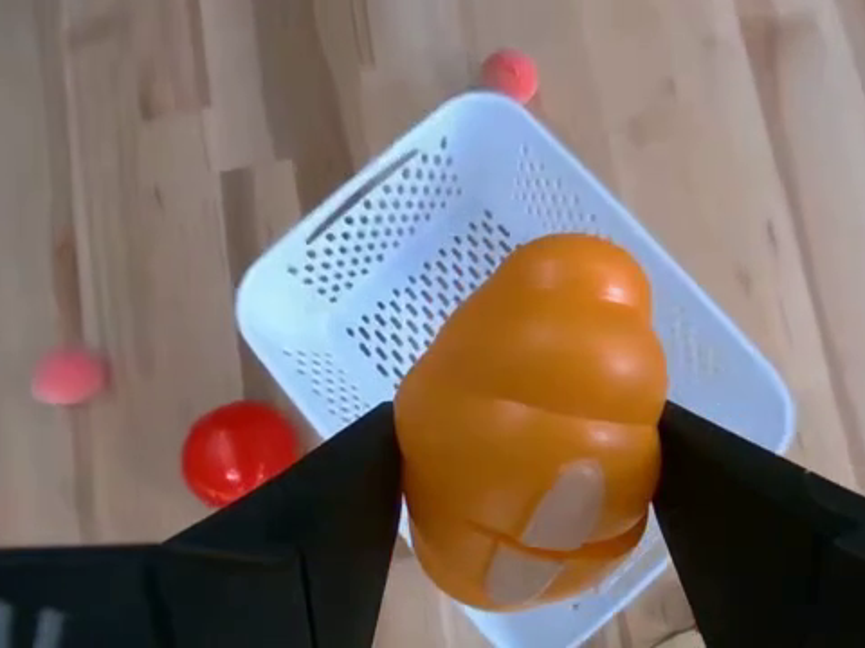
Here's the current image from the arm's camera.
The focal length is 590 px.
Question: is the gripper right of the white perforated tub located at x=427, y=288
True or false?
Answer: true

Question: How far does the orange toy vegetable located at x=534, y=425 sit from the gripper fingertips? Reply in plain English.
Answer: Straight-line range from the fingertips to the orange toy vegetable located at x=534, y=425: 29 millimetres.

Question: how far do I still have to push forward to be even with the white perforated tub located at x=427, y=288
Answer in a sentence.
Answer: Looking down the gripper's axis, the fingertips are behind the white perforated tub located at x=427, y=288 by 208 millimetres.

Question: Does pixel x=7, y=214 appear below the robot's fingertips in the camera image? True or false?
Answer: False.

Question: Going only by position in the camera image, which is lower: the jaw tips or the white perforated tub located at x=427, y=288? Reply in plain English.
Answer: In the camera image, the jaw tips appear lower than the white perforated tub located at x=427, y=288.

